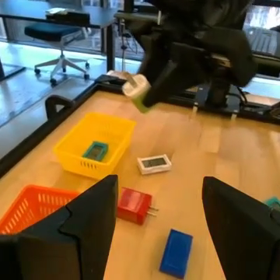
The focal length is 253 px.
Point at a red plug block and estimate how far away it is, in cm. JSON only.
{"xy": [135, 204], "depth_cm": 40.2}
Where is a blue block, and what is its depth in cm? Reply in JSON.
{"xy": [178, 250], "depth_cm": 35.1}
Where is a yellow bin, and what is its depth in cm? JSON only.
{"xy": [91, 127], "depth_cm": 57.3}
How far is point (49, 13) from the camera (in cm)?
192.3
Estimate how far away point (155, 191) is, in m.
0.463
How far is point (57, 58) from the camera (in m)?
3.140
